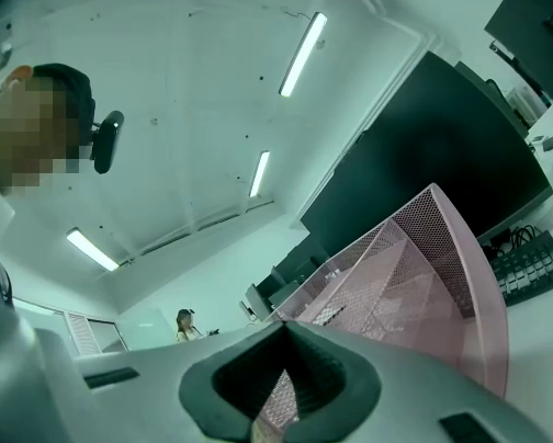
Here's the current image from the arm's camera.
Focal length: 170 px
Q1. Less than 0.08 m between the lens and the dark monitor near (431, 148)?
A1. nope

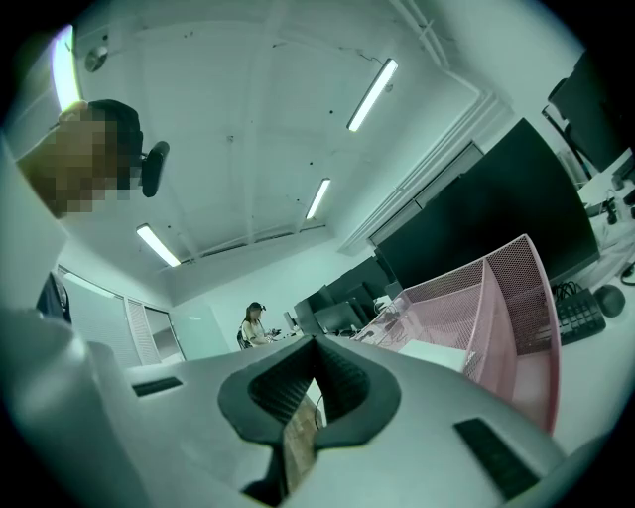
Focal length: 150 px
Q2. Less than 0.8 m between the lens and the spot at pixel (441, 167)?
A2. nope

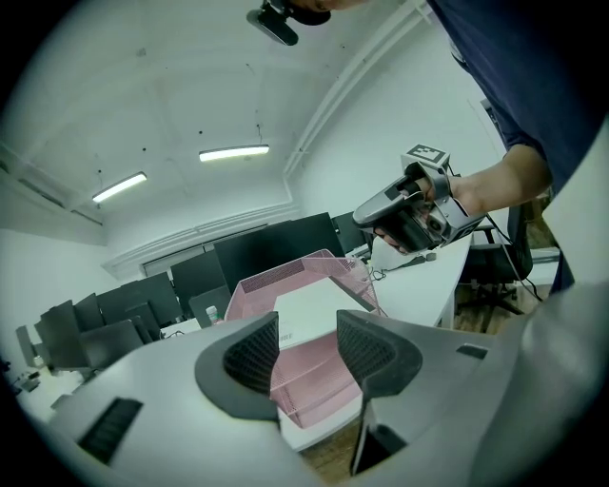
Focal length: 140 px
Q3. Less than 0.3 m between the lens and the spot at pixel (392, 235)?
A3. yep

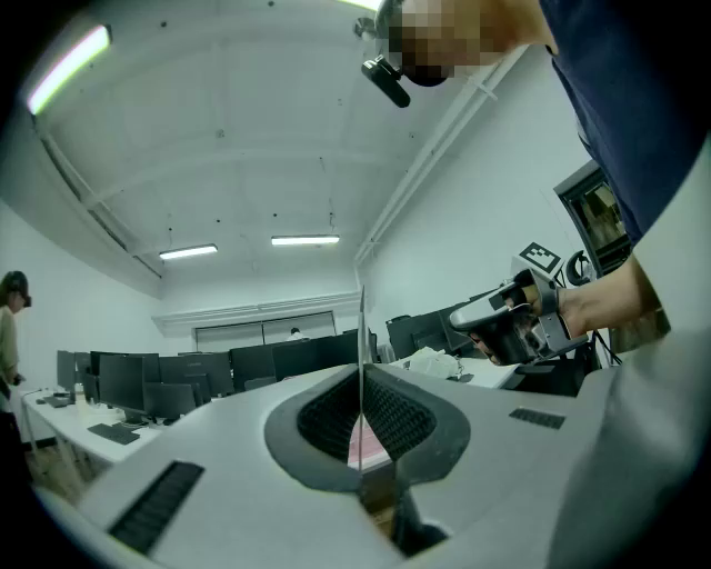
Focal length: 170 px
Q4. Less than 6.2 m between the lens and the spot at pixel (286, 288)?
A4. yep

